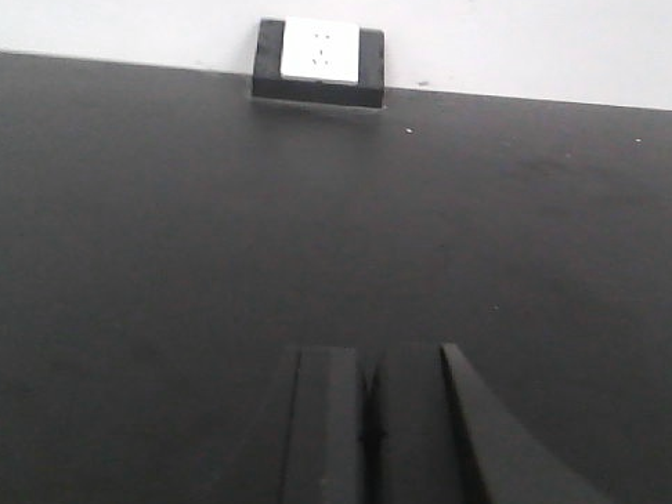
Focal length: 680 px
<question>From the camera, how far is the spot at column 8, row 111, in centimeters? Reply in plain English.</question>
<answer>From where the picture was taken, the spot at column 8, row 111 is about 65.0 cm away.</answer>
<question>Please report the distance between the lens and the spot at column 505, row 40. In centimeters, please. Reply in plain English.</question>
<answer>The spot at column 505, row 40 is at a depth of 80.6 cm.</answer>
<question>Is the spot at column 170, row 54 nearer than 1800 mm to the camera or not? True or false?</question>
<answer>True.</answer>
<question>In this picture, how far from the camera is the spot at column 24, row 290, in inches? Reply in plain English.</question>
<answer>From where the picture was taken, the spot at column 24, row 290 is about 16.1 in away.</answer>
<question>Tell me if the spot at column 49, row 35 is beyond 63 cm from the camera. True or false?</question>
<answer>True.</answer>
